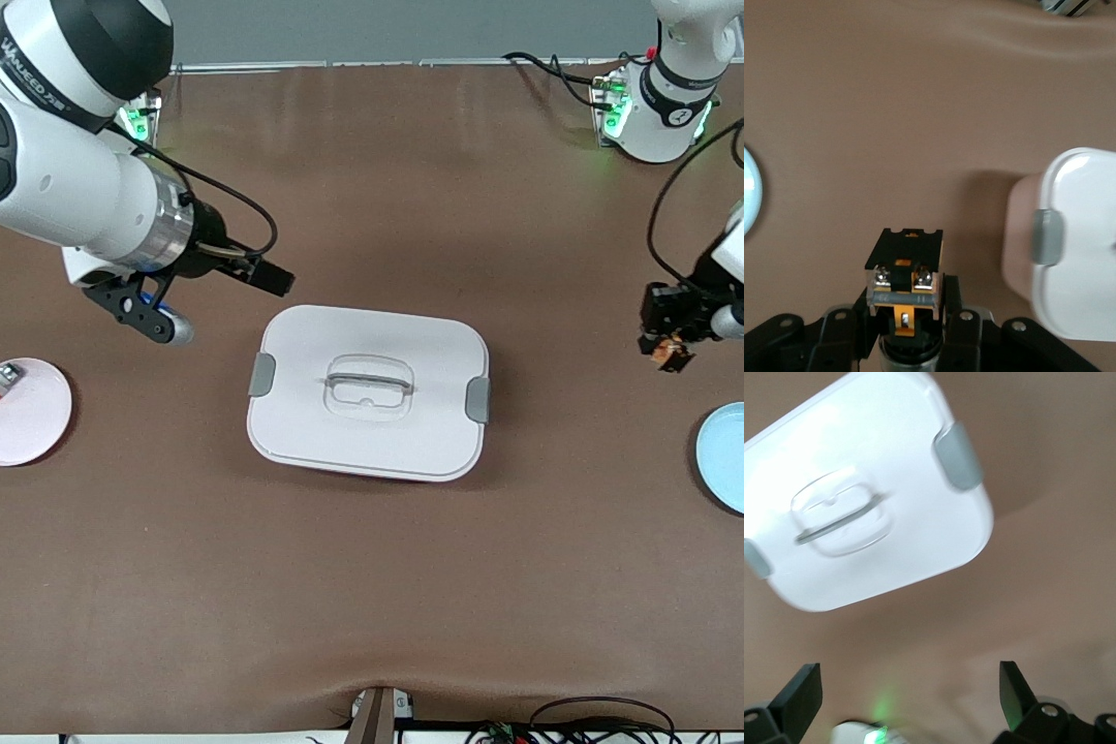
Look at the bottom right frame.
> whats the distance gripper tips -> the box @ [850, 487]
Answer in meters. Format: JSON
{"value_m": 0.245}
